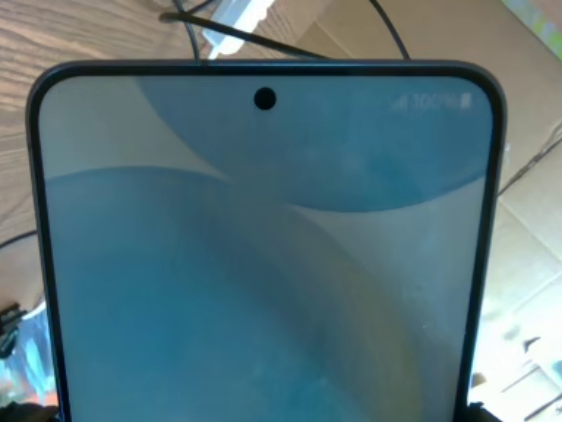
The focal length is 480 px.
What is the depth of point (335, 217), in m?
0.079
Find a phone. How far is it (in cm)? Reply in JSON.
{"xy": [265, 192], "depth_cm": 7.8}
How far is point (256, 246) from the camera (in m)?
0.081
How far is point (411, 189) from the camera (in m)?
0.077
